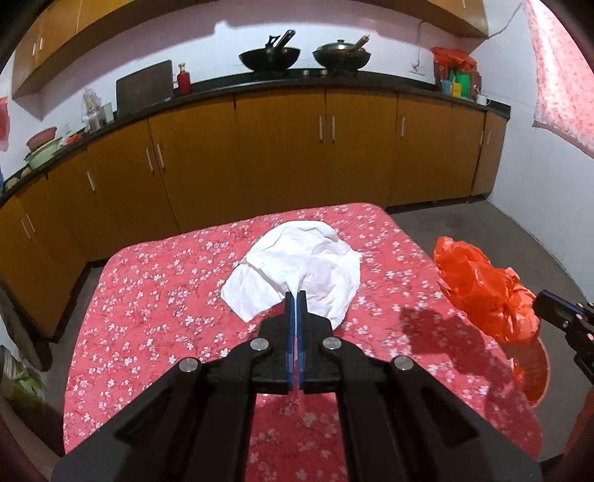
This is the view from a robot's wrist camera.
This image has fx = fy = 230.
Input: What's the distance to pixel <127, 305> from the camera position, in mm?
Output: 252 mm.
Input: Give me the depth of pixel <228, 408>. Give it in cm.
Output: 4.9 cm.
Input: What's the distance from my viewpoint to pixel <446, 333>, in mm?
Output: 204 mm.
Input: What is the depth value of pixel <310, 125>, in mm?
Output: 896 mm.
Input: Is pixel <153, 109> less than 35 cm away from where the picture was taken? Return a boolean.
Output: False
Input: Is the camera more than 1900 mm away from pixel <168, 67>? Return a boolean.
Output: False
